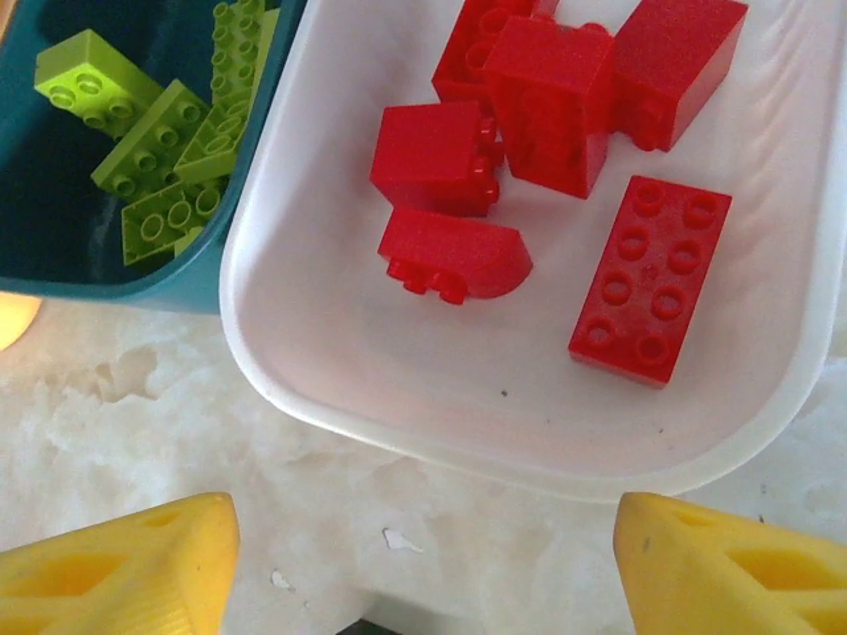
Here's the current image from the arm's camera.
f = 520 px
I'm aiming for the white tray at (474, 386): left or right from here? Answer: right
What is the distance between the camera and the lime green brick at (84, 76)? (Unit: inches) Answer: 9
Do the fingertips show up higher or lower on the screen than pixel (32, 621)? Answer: higher
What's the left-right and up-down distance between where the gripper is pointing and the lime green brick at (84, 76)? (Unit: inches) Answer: 6 left, 3 up
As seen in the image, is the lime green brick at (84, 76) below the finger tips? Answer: no
